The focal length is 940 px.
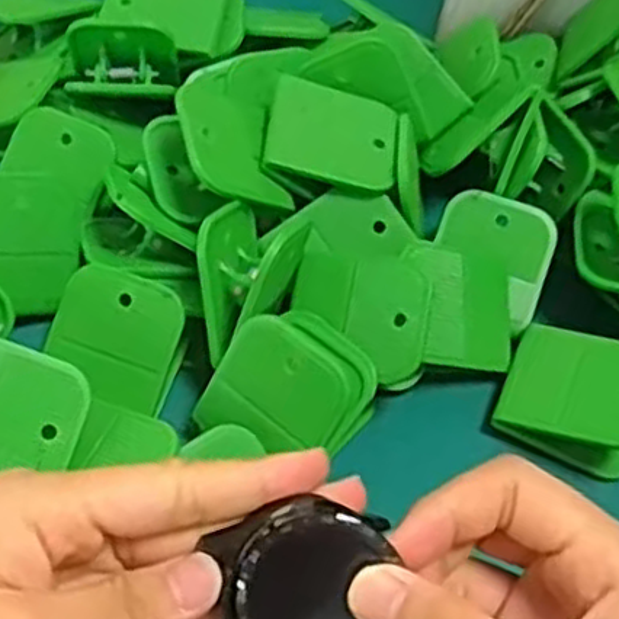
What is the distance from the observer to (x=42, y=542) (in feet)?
0.741

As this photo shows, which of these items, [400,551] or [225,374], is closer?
[400,551]

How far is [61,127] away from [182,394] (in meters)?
0.125

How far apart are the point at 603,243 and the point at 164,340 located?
18.1 centimetres

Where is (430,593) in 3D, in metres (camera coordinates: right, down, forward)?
(0.029, 0.068, 0.229)

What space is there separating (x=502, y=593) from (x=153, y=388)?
0.143 meters

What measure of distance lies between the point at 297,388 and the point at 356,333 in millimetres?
47

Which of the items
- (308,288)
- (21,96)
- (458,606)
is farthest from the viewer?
(21,96)

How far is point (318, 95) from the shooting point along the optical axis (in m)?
0.382

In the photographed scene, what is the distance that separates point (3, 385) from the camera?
30.6 cm

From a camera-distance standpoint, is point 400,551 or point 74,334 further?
point 74,334

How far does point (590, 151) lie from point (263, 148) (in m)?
0.136

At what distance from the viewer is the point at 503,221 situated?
1.297 feet

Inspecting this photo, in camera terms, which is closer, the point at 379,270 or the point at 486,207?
the point at 379,270

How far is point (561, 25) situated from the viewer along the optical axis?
463mm

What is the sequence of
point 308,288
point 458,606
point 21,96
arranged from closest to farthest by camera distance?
point 458,606, point 308,288, point 21,96

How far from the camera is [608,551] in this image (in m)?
0.239

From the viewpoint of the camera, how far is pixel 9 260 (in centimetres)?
35.6

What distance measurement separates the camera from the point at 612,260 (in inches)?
15.02

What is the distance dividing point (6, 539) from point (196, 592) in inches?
1.97

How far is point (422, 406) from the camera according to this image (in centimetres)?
37.1

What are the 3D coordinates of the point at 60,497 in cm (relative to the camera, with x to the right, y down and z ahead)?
(-6.1, 4.6, 22.8)

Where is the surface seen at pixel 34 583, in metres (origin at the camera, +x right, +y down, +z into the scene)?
(-0.066, 0.066, 0.224)
